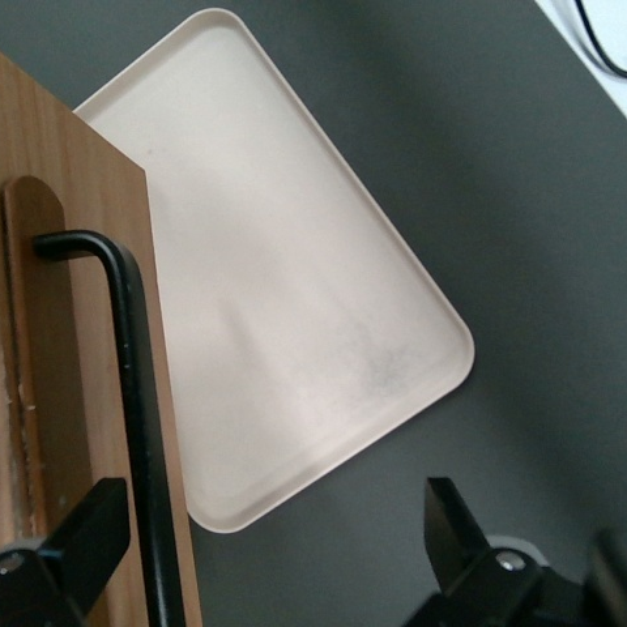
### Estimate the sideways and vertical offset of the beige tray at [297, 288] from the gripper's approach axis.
0.4 centimetres to the right and 4.1 centimetres up.

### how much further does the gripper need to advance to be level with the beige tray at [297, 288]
27.1 centimetres.

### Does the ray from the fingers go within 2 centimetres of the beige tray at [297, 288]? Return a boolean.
False

